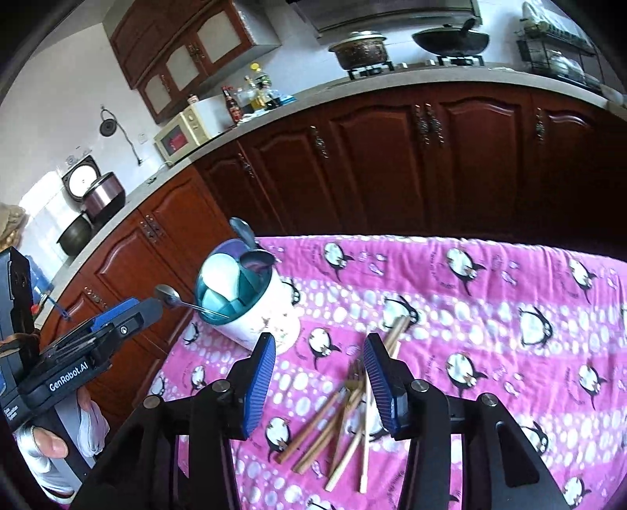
Find the depth of the spot at pixel (457, 177).
(A) 16.2 cm
(B) 72.4 cm
(C) 34.3 cm
(D) 7.7 cm

B

Report the point-to-point distance between the spot at pixel (128, 145) and the spot at pixel (234, 191).
(A) 100.6 cm
(B) 151.3 cm

A

depth check: the spot at pixel (328, 296) beyond the spot at pixel (260, 477)?
(A) Yes
(B) No

A

In this image, is the spot at pixel (234, 191) over 300 cm away from the camera?
(A) No
(B) Yes

A

